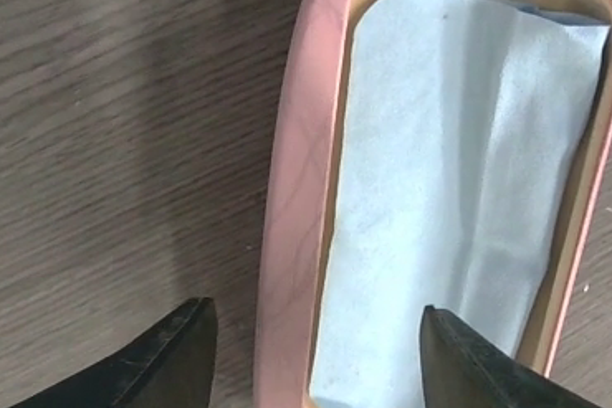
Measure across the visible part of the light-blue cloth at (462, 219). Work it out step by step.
Physical size ~ 6.0 cm
Endpoints: (338, 193), (551, 238)
Apparent size = sqrt((551 - 338)**2 + (238 - 193)**2) = 218 px
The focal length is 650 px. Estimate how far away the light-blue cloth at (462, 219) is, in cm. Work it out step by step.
Distance from the camera = focal length * physical size / apparent size = 650 * 6.0 / 218 = 17.9 cm
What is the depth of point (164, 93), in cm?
16.6
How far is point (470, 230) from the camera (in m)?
0.192
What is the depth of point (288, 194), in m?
0.135
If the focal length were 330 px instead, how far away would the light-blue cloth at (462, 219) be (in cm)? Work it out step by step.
Distance from the camera = focal length * physical size / apparent size = 330 * 6.0 / 218 = 9.1 cm
